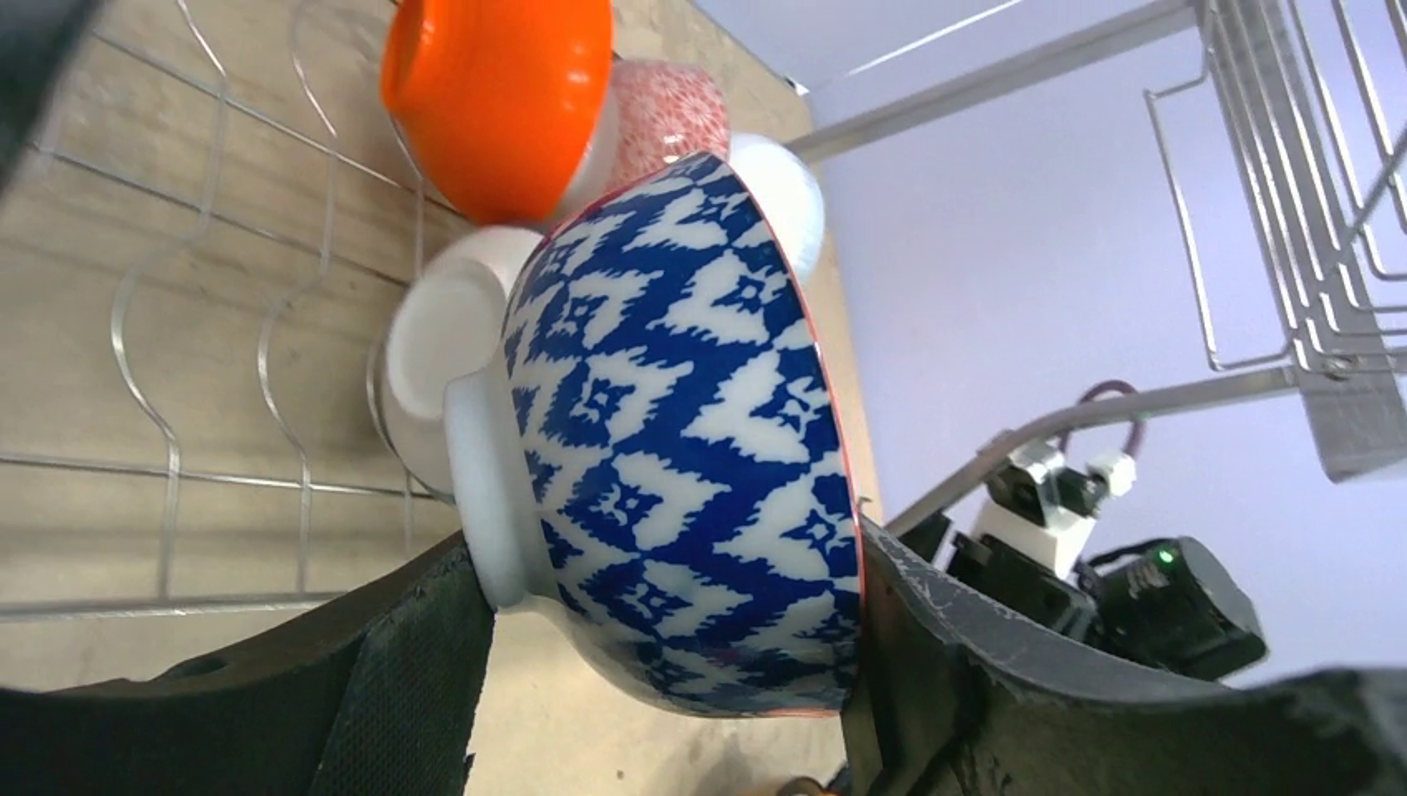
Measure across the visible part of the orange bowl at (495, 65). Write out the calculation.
Real size ≈ 8.0 cm
Endpoints: (390, 111), (601, 111)
Apparent size = 601 − 390 = 211 px
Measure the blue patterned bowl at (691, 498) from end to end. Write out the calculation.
Real size ≈ 9.0 cm
Endpoints: (651, 178), (710, 715)
Apparent size = √((710 − 651)² + (715 − 178)²) = 540 px
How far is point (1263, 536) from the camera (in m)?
0.692
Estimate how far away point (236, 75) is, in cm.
28.0
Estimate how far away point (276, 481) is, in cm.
26.3
